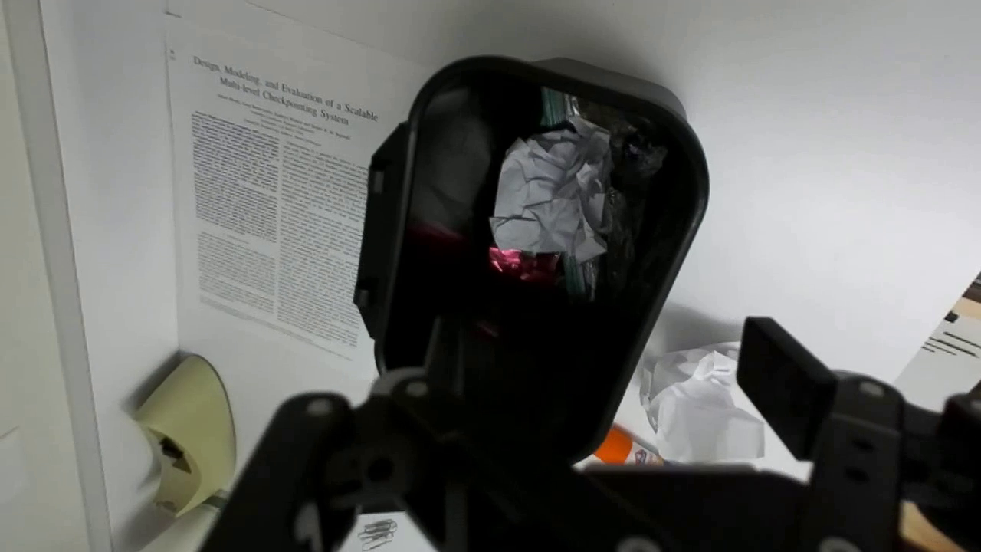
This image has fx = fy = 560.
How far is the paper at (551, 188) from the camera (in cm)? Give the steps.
Actual size ≈ 8.2 cm
Opposite edges: (547, 252), (555, 131)
Size in pixels = √((555 − 547)² + (252 − 131)²) = 121 px
Depth = focal length × actual size / size in pixels = 560 × 8.2 / 121 = 38.0 cm
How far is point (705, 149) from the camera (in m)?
0.363
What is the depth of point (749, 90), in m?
0.342
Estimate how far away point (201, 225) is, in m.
0.539
